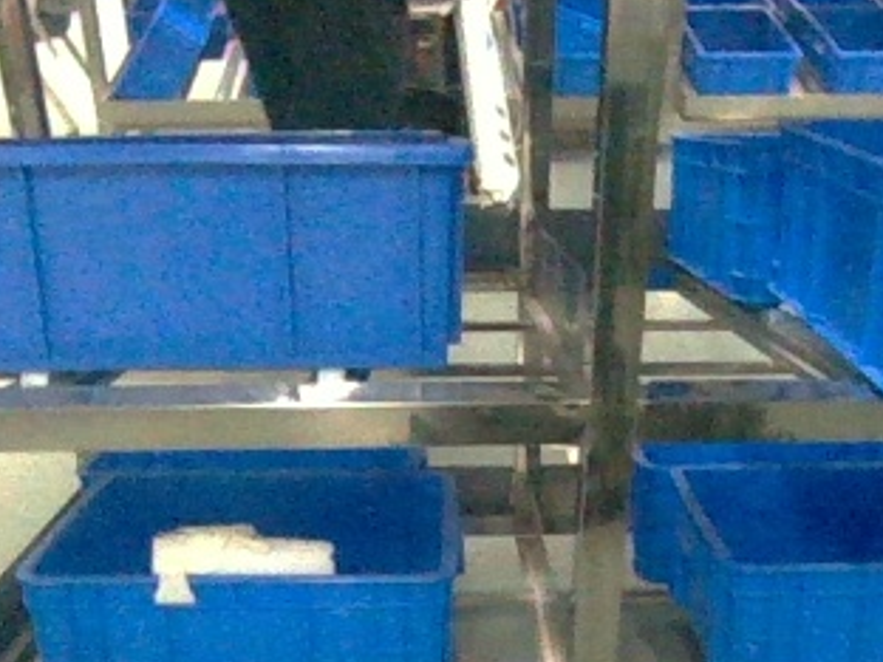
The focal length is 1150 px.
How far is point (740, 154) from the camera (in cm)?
119.1
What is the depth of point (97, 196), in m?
0.858
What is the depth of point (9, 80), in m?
1.427
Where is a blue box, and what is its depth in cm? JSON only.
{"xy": [145, 250], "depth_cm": 87.5}
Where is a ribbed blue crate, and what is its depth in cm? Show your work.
Position in the image: (346, 646)
Endpoints: (27, 601), (451, 596)
Size in pixels = √((451 − 27)² + (601 − 596)²) = 424 px
Actual size ≈ 40.9 cm
Depth = focal length × actual size ÷ size in pixels = 1150 × 40.9 ÷ 424 = 110.9 cm
